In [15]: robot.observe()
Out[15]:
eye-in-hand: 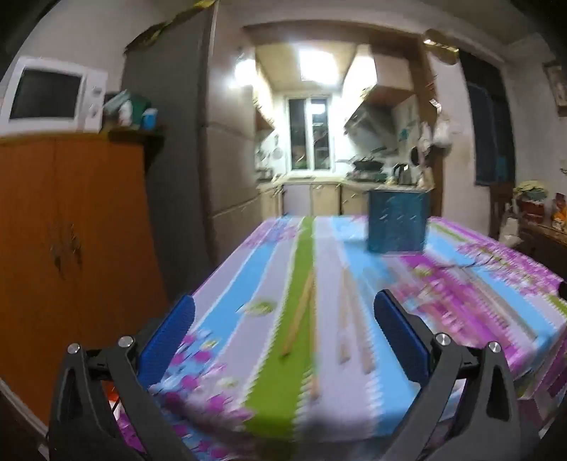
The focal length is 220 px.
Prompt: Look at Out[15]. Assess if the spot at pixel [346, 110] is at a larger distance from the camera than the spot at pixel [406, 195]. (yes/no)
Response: yes

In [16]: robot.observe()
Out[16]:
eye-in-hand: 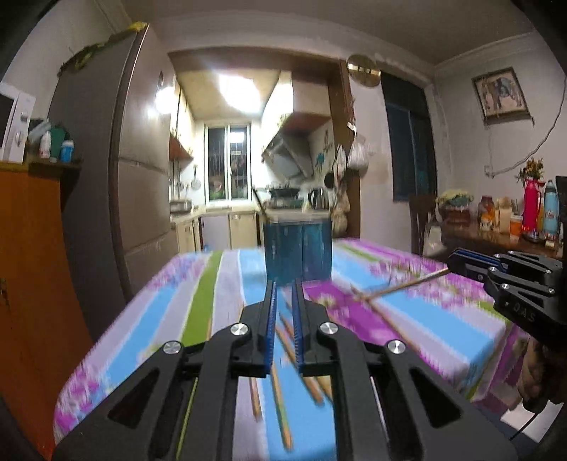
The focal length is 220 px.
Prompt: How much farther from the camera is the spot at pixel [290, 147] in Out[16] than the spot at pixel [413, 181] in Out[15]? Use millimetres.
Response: 694

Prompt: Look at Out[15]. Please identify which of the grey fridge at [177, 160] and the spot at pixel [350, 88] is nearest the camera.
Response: grey fridge at [177, 160]

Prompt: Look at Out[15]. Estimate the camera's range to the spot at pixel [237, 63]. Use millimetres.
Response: 918

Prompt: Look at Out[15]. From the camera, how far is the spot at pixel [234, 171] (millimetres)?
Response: 1041

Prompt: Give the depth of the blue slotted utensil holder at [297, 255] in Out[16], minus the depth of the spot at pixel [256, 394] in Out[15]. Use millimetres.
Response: 280

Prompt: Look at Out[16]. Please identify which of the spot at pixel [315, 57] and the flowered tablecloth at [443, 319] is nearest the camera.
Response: flowered tablecloth at [443, 319]

